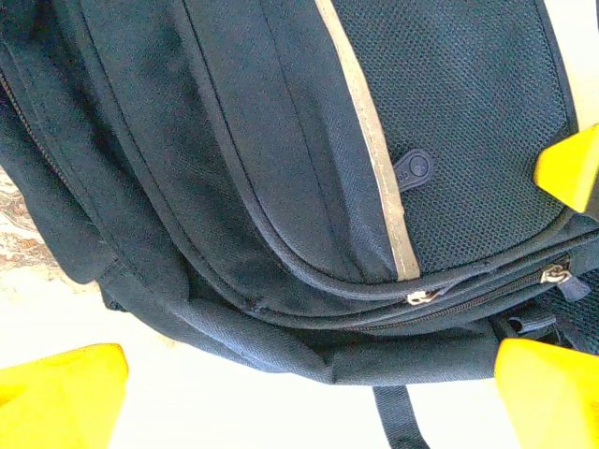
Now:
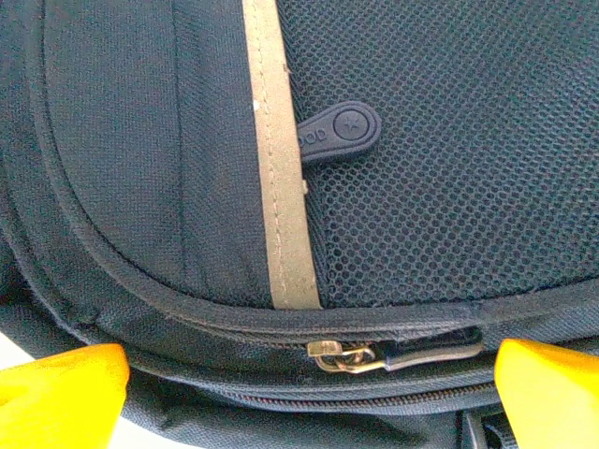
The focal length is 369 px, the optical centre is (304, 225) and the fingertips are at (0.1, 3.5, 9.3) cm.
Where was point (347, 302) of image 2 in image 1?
[430, 271]
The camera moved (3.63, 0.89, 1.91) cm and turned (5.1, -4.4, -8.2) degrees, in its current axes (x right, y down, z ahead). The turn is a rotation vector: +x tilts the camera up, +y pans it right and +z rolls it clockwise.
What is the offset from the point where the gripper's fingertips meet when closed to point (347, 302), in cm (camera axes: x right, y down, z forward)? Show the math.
Match in image 1: (430, 271)
Lens distortion: small
Corrected for the turn = (430, 271) rotated by (-5.1, 4.4, 8.2) degrees = (454, 327)
Shift in x = 454 - 347 = 107 px
Pixels from centre = 454 - 304 = 150 px
Depth = (focal length · move right - pixels from centre · move ahead) / shift = (369 · 3.63 - 150 · 1.91) / 107 = (1339.47 - 286.5) / 107 = 1052.97 / 107 = 9.8 cm
Right of the camera = (x - centre x) · depth / focal length = (347 - 304) · 9.8 / 369 = 1.1 cm
Down from the camera = (y - centre y) · depth / focal length = (302 - 225) · 9.8 / 369 = 2.0 cm
From the fingertips = (right, down, depth) - fingertips = (1.1, 2.0, 9.8) - (0.1, 3.5, 9.3) = (1.0, -1.5, 0.5) cm
Between the fingers? maybe
